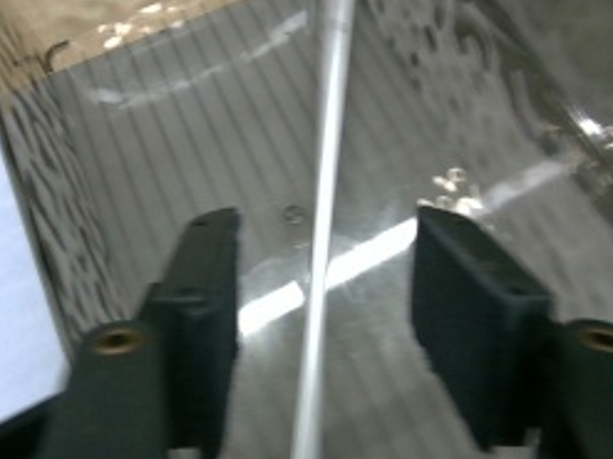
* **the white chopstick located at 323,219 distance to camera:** 220 mm.
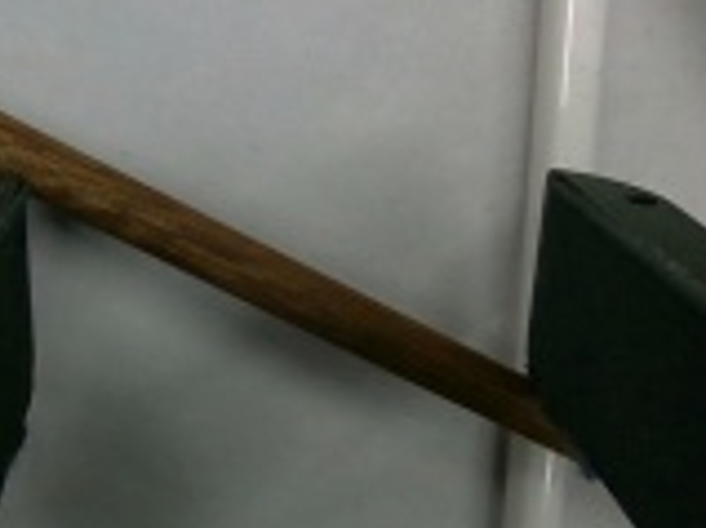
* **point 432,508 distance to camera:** 122 mm.
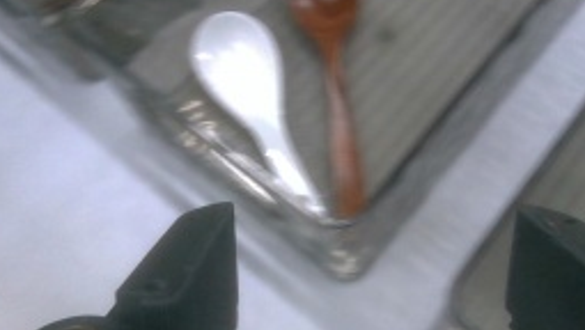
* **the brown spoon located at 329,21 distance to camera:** 279 mm.
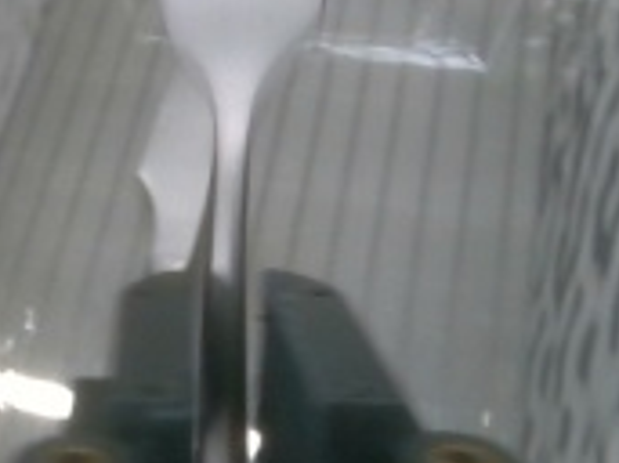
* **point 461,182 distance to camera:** 219 mm.
